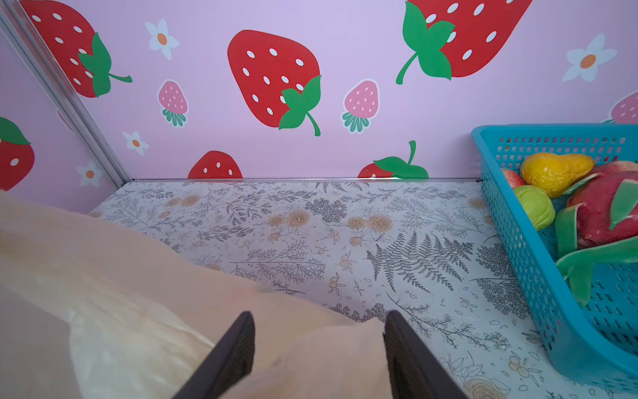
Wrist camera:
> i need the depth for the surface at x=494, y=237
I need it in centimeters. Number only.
36.9
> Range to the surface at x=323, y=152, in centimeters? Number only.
53.5
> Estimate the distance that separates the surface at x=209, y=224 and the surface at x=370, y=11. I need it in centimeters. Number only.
45.0
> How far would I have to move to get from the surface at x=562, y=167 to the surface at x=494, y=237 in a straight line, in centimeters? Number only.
13.5
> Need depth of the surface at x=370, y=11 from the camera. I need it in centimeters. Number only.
37.4
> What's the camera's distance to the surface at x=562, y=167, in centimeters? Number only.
35.0
